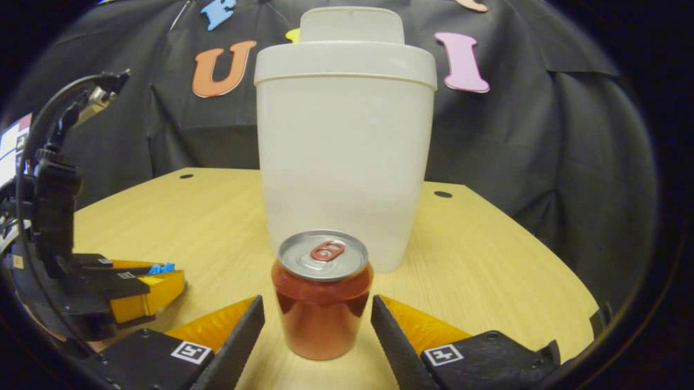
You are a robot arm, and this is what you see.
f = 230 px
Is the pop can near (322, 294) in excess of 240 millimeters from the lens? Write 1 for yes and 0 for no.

0

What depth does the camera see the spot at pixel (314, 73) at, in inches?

7.5 inches

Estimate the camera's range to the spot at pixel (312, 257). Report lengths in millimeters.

125 millimeters

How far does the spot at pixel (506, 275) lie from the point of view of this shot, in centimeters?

25.1 centimeters

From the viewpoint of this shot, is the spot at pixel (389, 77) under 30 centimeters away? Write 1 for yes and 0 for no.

1

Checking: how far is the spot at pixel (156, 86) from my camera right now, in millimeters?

682 millimeters

